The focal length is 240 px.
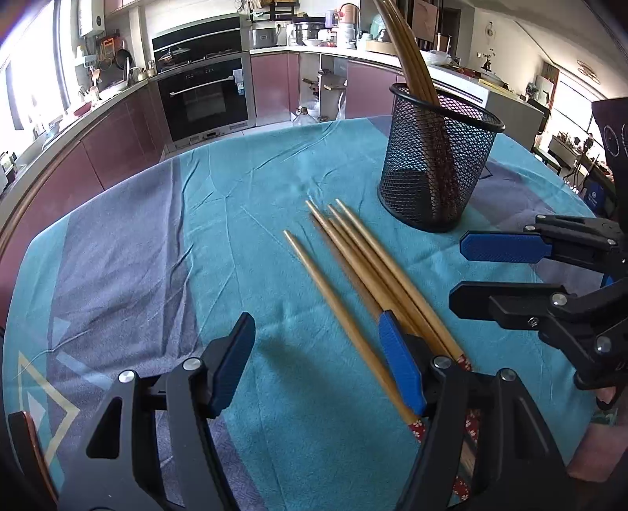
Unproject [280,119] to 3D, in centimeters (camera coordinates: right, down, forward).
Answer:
(-34.6, -130.8, 208.2)

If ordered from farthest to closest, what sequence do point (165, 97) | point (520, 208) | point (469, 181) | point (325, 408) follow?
point (165, 97), point (520, 208), point (469, 181), point (325, 408)

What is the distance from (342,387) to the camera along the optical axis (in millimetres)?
105

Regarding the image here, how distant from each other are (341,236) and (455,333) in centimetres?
10.0

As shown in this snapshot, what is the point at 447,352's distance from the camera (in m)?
0.110

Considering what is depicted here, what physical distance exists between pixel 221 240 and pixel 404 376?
0.474 ft

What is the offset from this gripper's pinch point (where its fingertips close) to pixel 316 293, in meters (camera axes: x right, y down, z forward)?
(0.000, -0.012, 0.010)

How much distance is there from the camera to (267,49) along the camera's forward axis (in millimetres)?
1503

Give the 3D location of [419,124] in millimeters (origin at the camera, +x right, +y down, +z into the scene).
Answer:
(65, -80, 125)

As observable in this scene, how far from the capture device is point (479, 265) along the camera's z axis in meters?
0.152

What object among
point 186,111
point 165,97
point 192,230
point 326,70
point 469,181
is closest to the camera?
point 469,181

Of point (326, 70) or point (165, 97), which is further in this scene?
point (165, 97)

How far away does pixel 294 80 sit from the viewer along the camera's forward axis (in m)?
1.731

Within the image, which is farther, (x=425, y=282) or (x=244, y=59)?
(x=244, y=59)

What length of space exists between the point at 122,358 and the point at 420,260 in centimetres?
20.9

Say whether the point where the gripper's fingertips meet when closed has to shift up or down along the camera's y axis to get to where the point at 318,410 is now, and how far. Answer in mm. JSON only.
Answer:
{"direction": "down", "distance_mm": 40}

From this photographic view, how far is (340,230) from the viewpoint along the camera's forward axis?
0.171 m

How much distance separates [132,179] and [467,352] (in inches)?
13.63

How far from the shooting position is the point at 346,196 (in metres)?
0.198

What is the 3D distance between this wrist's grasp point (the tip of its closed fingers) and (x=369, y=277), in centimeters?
4.0

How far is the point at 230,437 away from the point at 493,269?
0.205 meters

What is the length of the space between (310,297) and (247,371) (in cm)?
5.5

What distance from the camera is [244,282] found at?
0.471 feet

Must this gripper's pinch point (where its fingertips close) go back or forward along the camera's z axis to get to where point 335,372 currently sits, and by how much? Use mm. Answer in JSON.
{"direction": "back", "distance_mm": 20}

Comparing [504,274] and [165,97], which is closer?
[504,274]

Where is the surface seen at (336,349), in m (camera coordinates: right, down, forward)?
(0.010, 0.050, 0.118)

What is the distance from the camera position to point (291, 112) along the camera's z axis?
206.3cm
